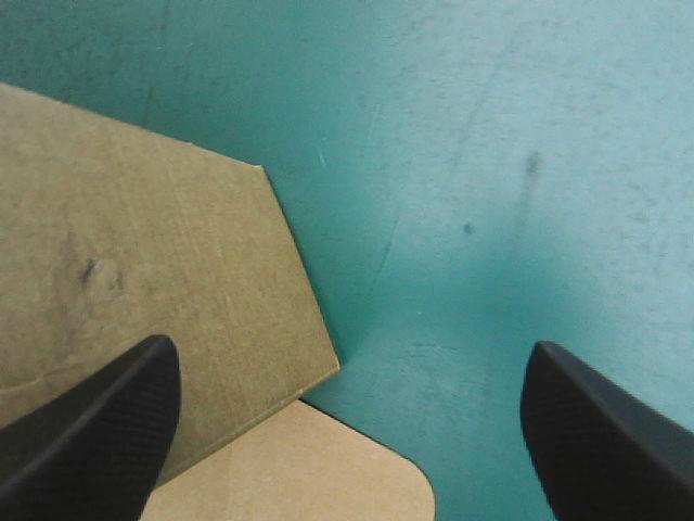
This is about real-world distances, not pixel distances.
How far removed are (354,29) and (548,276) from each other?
0.459 ft

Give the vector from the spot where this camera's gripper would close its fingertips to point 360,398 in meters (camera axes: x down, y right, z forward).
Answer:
(0.043, 0.006, 0.125)

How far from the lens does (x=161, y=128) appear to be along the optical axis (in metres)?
0.279

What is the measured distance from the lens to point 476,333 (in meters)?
0.232

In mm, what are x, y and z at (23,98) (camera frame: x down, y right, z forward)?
(-34, -80, 135)

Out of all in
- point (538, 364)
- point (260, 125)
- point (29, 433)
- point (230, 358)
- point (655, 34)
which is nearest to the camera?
point (29, 433)

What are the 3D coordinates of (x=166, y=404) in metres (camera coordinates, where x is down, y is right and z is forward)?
(0.036, -0.038, 0.114)

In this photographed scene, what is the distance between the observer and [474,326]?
9.15 inches

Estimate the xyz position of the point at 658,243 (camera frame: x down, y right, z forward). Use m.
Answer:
(0.003, 0.123, 0.212)

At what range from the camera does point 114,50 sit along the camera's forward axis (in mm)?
287

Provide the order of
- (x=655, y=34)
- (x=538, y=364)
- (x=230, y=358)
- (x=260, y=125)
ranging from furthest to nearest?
(x=260, y=125), (x=655, y=34), (x=230, y=358), (x=538, y=364)

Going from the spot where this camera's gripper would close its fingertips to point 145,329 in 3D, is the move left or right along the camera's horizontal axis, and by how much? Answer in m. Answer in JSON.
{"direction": "left", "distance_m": 0.054}

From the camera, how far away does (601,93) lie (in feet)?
0.716

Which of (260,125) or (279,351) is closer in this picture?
(279,351)

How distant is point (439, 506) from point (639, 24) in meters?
0.217

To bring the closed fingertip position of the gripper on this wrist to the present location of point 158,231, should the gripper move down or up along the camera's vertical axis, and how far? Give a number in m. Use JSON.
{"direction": "up", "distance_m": 0.033}

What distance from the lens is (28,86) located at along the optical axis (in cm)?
30.4

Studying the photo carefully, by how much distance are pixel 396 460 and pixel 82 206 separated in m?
0.174

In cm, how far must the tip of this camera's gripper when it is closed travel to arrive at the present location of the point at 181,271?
7.1

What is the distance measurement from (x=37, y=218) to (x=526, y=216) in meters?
0.179

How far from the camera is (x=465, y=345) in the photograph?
0.766 feet

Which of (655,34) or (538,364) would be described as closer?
(538,364)

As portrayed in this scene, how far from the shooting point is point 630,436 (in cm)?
8.2

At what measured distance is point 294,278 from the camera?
24.0 cm

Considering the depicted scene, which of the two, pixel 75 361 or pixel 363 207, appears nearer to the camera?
pixel 75 361

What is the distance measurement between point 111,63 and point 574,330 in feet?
0.862
